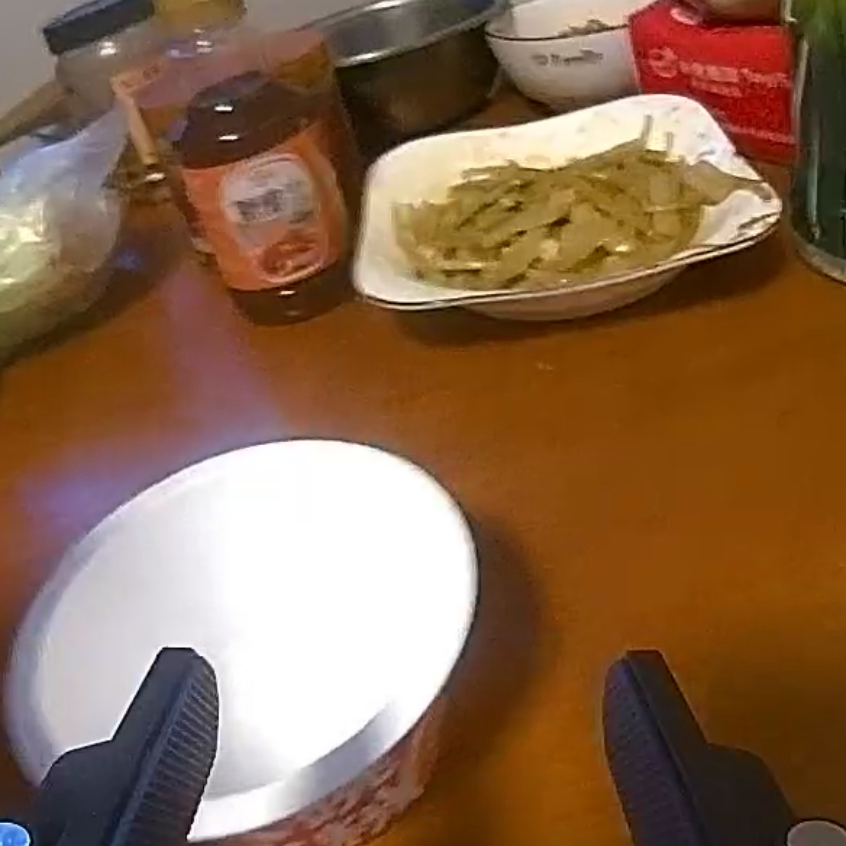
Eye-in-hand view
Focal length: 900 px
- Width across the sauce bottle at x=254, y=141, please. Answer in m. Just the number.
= 0.064
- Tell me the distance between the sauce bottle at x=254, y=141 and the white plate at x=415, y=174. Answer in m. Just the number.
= 0.097
